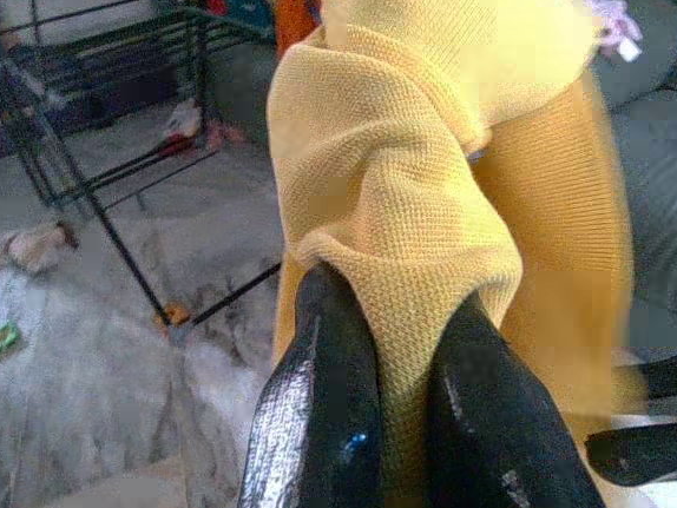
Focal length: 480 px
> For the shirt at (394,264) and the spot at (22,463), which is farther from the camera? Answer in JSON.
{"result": "spot at (22,463)"}
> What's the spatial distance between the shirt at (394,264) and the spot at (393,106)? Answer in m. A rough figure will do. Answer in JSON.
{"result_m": 0.04}
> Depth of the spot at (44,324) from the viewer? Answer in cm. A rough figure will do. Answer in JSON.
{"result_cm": 117}
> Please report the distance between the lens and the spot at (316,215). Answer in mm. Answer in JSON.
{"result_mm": 106}
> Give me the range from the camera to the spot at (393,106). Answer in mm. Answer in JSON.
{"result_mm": 93}
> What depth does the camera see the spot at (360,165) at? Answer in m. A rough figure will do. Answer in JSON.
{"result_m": 0.09}
